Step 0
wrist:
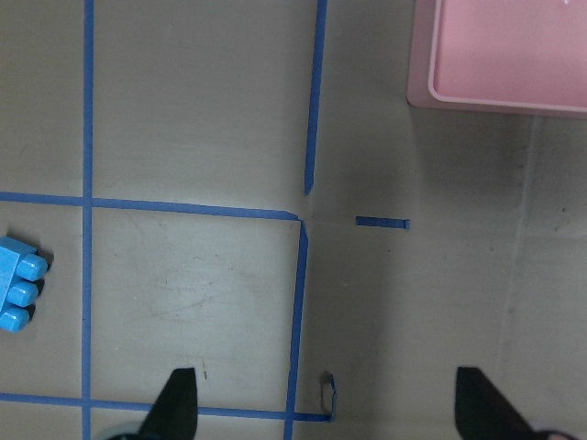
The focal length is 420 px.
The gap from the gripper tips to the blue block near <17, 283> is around 42.6 cm.
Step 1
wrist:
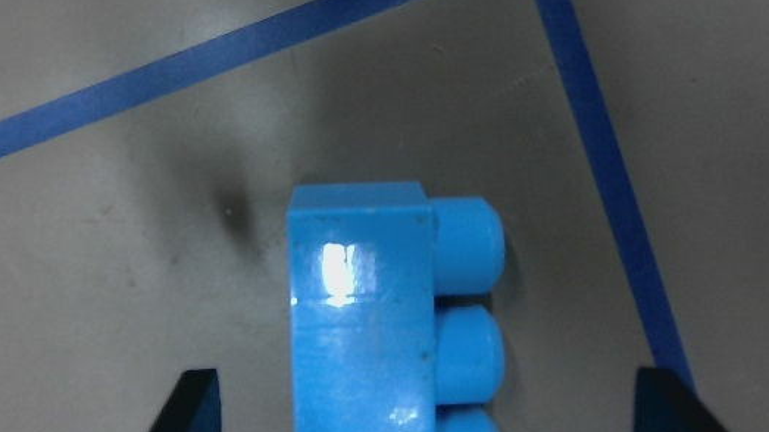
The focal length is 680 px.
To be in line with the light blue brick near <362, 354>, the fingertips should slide 1.7 cm to the left.
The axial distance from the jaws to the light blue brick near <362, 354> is 1.3 cm.
